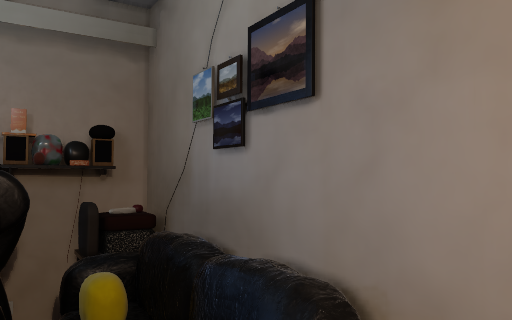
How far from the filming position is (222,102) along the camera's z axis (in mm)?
2170

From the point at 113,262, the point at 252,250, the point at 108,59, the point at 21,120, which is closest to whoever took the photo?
the point at 252,250

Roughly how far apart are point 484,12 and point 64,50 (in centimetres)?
273.1

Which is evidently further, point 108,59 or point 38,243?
point 108,59

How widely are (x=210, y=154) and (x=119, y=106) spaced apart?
120.6cm

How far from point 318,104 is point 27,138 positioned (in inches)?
79.30

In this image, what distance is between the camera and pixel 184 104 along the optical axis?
2616 mm

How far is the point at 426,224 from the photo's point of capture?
1123mm

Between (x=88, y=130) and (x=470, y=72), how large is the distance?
262.5 centimetres

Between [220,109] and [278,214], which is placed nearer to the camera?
[278,214]

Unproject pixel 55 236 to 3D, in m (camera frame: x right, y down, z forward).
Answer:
(-1.366, 0.521, 2.895)

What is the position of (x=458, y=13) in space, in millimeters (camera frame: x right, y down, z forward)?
(504, -365, 1058)

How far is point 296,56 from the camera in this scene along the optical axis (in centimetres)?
159.4

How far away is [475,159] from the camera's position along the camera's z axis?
1012mm

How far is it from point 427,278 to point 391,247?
0.135m

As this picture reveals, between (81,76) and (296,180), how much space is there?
6.802ft

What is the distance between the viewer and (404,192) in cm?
118.6

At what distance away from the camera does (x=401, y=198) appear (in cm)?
119.5

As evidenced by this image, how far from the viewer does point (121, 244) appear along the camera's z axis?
8.866 ft

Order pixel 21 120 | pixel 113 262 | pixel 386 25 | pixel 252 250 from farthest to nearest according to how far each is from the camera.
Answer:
1. pixel 21 120
2. pixel 113 262
3. pixel 252 250
4. pixel 386 25

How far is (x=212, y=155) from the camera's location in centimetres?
225.7

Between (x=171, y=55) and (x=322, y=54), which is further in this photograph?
(x=171, y=55)

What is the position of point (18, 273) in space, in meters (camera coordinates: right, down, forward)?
(-1.551, 0.741, 2.776)
